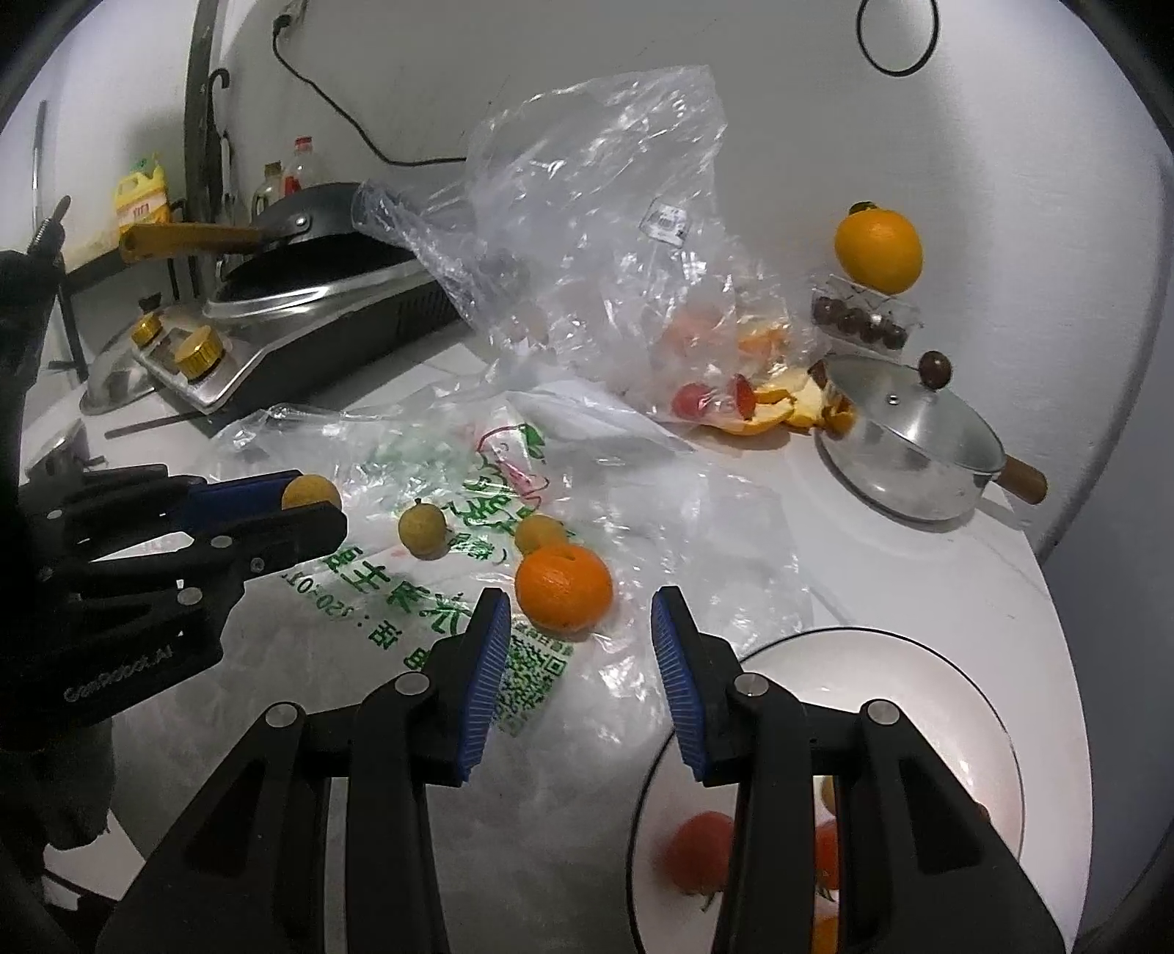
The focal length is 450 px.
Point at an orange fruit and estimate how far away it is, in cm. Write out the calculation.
Position in the image: (564, 591)
Endpoints: (529, 553), (597, 621)
Apparent span = √((597 - 529)² + (621 - 553)²) = 96 px
True span ≈ 3.9 cm
Depth = focal length × true span / apparent span = 450 × 3.9 / 96 = 18.3 cm
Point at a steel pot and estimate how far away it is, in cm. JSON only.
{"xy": [907, 442], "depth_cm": 23.0}
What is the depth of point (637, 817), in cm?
10.3
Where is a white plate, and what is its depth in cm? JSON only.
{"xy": [829, 667], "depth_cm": 15.3}
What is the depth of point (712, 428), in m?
0.330
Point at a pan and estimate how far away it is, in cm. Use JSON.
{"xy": [312, 213], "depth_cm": 36.4}
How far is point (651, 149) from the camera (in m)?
0.241
